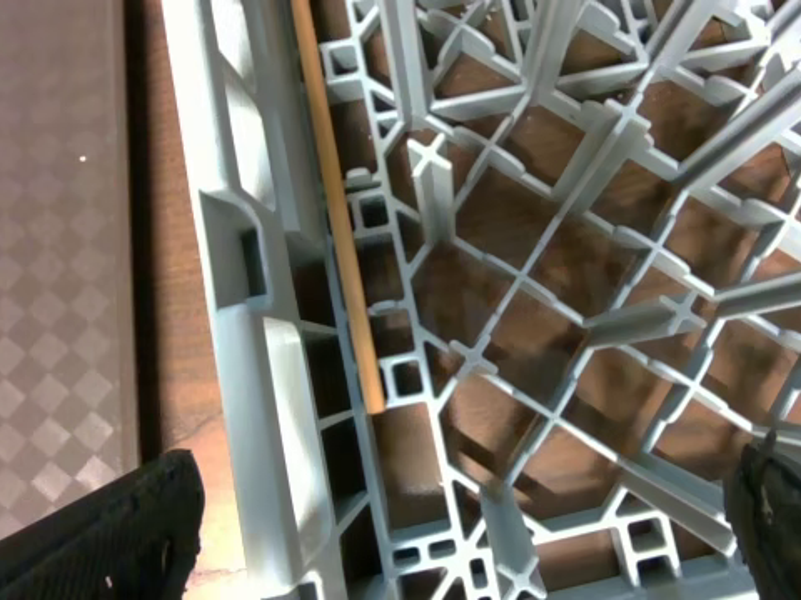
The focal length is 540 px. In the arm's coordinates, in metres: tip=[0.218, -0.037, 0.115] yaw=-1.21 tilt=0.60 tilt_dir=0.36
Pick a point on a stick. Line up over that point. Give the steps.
Stick: at (336, 217)
Where the gripper would land: (455, 436)
Gap right in the picture ≈ -0.046 m
Gap up in the picture ≈ 0.082 m
Picture right, in the arm's axes = (cos(yaw), sin(yaw)) = (cos(-1.21), sin(-1.21)) = (0.353, -0.936)
Picture up, in the arm's axes = (-sin(yaw), cos(yaw)) = (0.936, 0.353)
Move = gap right × picture right + gap up × picture up = -0.046 × (0.353, -0.936) + 0.082 × (0.936, 0.353) = (0.061, 0.072) m
Goal = tip + move = (0.218, -0.037) + (0.061, 0.072) = (0.279, 0.035) m
Distance to move = √(0.061² + 0.072²) = 0.094 m
Lined up to begin with (within 0.02 m)? 0.094 ≥ 0.02, so no
